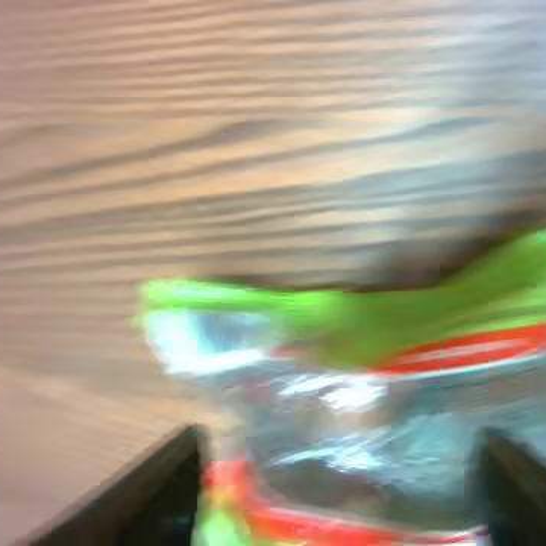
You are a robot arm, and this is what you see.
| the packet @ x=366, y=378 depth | 15.4 centimeters |
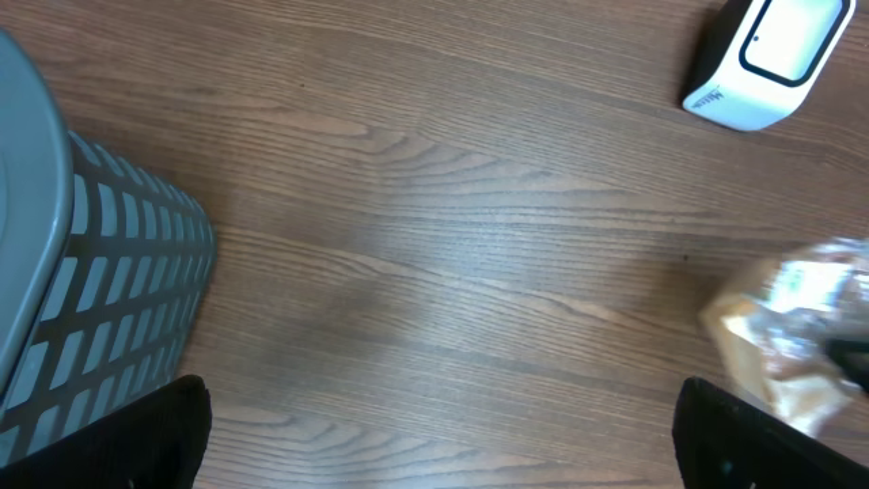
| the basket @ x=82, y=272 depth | 19.4 centimeters |
